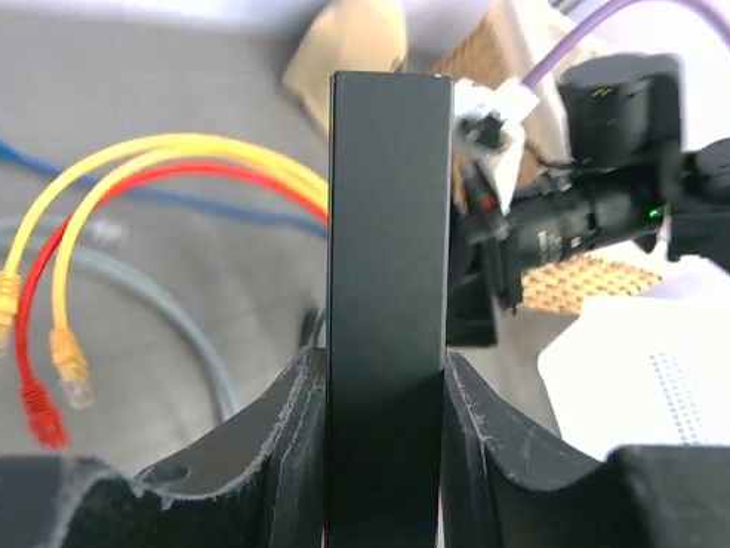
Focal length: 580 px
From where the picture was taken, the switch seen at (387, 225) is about 0.119 m away.
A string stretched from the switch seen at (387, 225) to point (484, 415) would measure 0.044 m.
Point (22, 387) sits 0.374 m from the camera.
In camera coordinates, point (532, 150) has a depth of 0.515 m.
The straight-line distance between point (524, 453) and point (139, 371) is 0.396 m.
